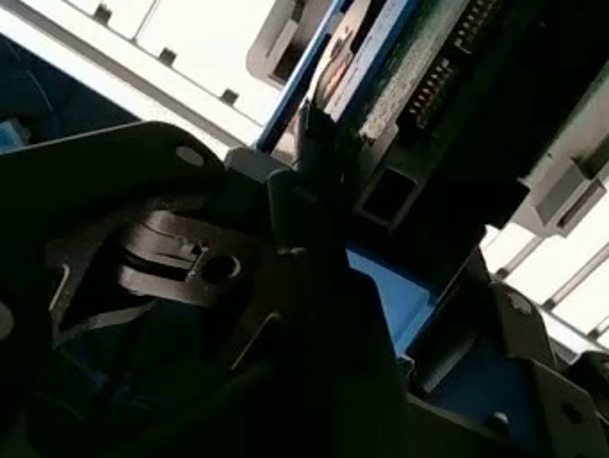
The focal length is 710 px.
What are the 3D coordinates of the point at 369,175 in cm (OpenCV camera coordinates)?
(1.1, -0.9, 11.9)

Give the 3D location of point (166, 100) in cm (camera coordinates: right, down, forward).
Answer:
(-7.8, -7.2, 39.7)

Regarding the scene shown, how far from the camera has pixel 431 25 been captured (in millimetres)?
128

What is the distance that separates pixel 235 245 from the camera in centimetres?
11.1

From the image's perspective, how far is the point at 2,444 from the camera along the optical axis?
0.070m

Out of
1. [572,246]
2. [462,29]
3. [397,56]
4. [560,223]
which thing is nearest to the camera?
[462,29]

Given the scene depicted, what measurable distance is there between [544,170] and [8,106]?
3.652 ft

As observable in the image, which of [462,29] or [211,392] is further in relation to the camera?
[462,29]

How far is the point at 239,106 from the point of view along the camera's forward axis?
39.4cm

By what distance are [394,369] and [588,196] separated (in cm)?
32.5

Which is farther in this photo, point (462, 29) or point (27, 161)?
point (462, 29)

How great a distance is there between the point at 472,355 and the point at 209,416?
59 mm

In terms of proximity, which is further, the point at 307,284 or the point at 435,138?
the point at 435,138

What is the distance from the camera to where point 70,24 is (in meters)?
0.376

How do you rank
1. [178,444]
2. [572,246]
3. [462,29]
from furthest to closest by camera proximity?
[572,246] → [462,29] → [178,444]

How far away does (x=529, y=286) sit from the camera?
44.1 cm

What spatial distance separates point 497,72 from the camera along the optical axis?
112 millimetres

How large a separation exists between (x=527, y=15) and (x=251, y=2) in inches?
10.92

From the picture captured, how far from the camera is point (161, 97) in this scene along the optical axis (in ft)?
1.300

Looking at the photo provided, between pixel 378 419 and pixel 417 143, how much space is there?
56 mm

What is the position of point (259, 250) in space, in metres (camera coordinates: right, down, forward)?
(-0.007, 0.003, 0.112)

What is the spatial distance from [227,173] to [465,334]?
0.052 m

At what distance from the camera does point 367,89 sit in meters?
0.145
